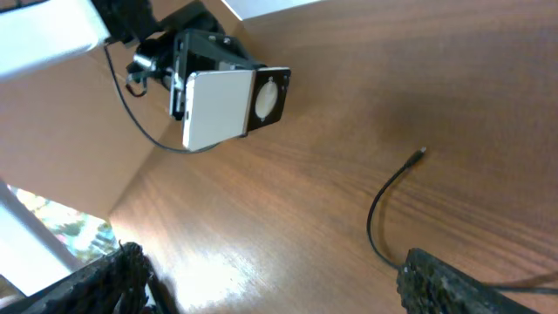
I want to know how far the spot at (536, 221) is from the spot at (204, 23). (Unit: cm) 44.5 cm
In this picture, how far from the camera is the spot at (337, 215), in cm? 37.6 cm
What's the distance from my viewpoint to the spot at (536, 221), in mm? 248 mm
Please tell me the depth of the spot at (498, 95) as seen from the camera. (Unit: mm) 325 mm
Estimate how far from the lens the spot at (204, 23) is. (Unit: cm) 40.5 cm
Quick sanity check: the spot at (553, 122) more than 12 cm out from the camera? yes
